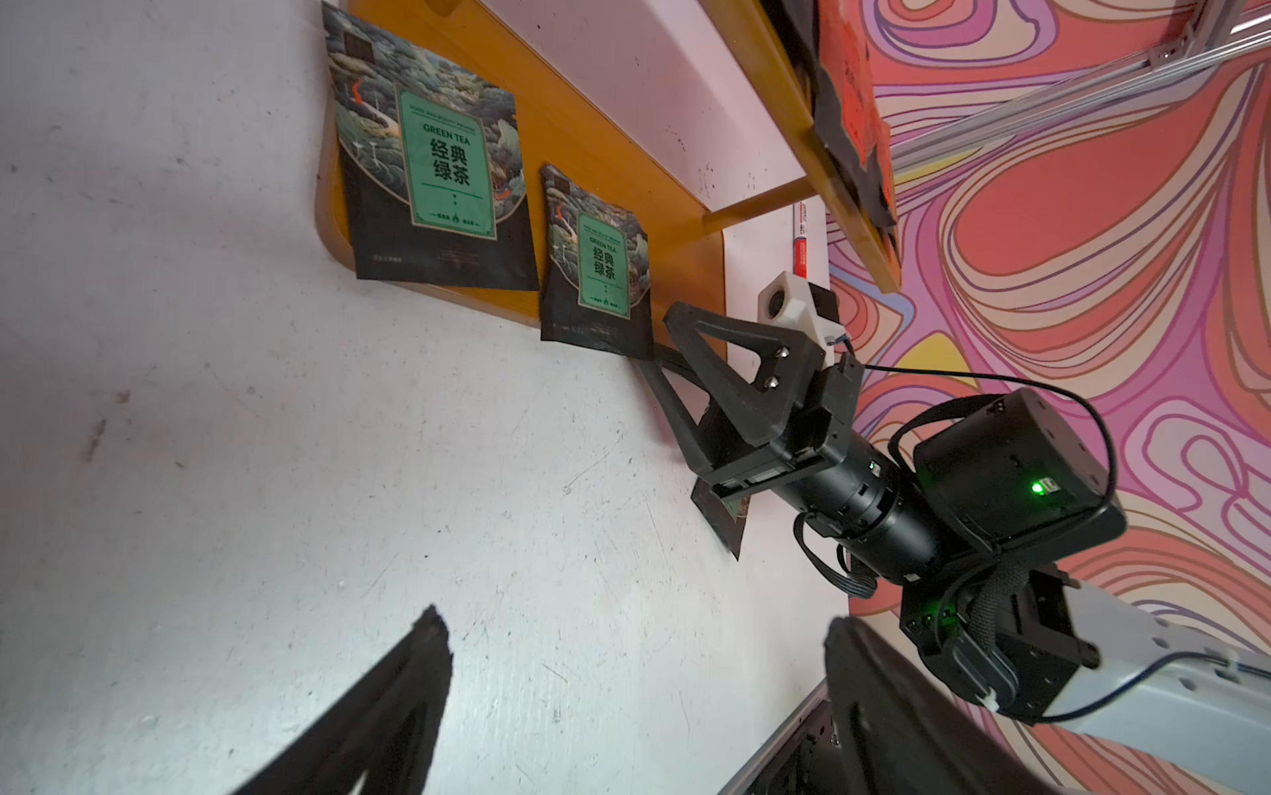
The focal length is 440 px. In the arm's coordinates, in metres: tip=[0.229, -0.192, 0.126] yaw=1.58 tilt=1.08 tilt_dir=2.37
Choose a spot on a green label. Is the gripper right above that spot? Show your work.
Green label: at (443, 136)
Spot straight below the gripper: (388, 580)
Gap right in the picture ≈ -0.004 m
Gap up in the picture ≈ 0.162 m
Picture right, in the arm's axes = (cos(yaw), sin(yaw)) = (cos(1.58), sin(1.58)) = (-0.009, 1.000)
Picture up, in the arm's axes = (-sin(yaw), cos(yaw)) = (-1.000, -0.009)
Move = gap right × picture right + gap up × picture up = -0.004 × (-0.009, 1.000) + 0.162 × (-1.000, -0.009) = (-0.162, -0.005) m
Goal = tip + move = (0.229, -0.192) + (-0.162, -0.005) = (0.067, -0.197) m
Distance to move = √((-0.162)² + (-0.005)²) = 0.162 m
Lined up (within 0.02 m)? 0.162 ≥ 0.02, so no
